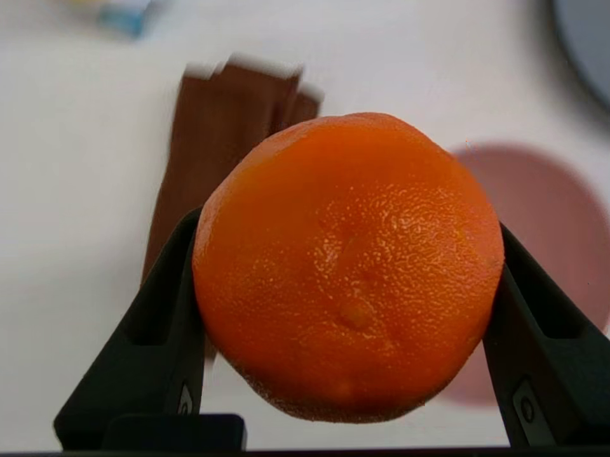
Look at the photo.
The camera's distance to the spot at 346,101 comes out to 284 mm.
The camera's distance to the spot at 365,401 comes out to 75 mm.
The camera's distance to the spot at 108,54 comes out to 271 mm.
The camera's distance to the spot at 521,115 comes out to 292 mm.
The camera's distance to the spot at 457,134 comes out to 290 mm.
